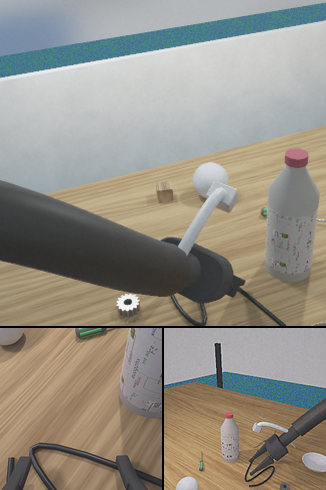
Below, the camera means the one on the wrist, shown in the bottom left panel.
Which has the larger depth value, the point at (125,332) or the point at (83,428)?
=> The point at (125,332).
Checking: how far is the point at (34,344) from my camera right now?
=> ~234 millimetres.
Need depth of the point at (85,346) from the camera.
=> ~219 millimetres.
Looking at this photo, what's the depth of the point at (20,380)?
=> ~206 millimetres.
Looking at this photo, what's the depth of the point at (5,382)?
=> ~208 millimetres.
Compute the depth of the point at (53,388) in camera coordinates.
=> ~194 millimetres.
